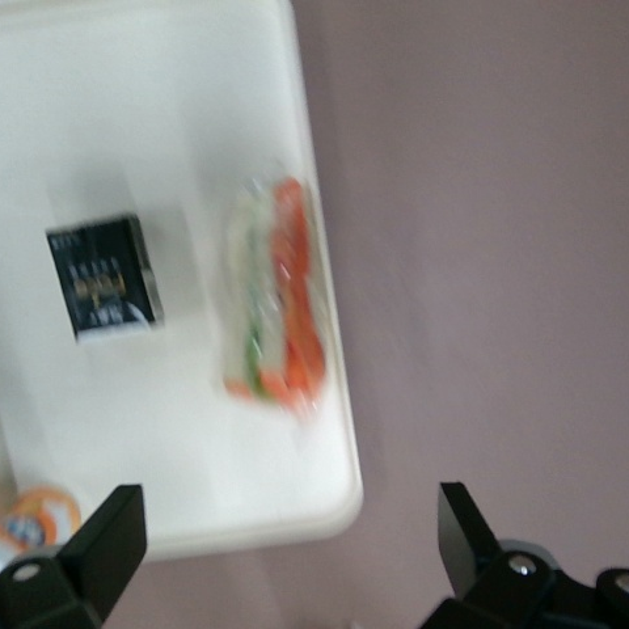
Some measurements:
Input: Move the end effector until it points at the small black box at pixel (105, 279) — how far in each direction, sideways and vertical?
Output: 12.9 centimeters to the left, 5.5 centimeters up
Input: Per the end effector's camera, does it need to go up or down to point at the tray at pixel (8, 133)?
Output: Up
Input: In this picture, the tray at pixel (8, 133) is left of the gripper or right?
Output: Left
Input: Do you know how far the fingertips are from the sandwich at pixel (282, 295)?
Output: Approximately 17.1 centimeters
Input: sideways + vertical offset from gripper axis to the orange-and-white cup at pixel (13, 526)
Output: 19.2 centimeters to the left, 10.2 centimeters down
